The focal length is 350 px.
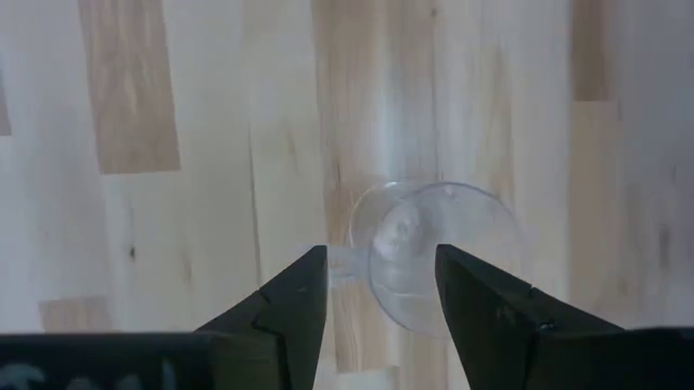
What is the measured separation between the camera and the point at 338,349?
0.241 meters

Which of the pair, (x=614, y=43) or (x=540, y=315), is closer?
(x=540, y=315)

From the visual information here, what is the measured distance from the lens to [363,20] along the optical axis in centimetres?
22.4

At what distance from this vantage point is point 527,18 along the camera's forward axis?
0.238 metres

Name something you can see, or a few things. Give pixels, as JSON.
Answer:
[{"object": "clear glass", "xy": [408, 254]}]

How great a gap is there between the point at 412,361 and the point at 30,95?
29.3 centimetres

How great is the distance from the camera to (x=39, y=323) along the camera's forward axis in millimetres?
214

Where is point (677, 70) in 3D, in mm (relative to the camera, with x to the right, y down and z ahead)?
(242, -93, 257)

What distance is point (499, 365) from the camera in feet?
0.232

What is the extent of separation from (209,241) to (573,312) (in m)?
0.205

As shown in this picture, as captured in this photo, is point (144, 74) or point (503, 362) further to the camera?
point (144, 74)

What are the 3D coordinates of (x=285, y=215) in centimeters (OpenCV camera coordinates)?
(-4.0, 1.2, 22.8)

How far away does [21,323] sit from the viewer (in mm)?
212

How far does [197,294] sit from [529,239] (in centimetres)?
23.1

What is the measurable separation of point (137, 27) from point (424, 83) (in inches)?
7.06

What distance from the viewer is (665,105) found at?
258mm

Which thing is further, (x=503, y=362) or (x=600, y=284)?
(x=600, y=284)

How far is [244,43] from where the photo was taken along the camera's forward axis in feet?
0.707
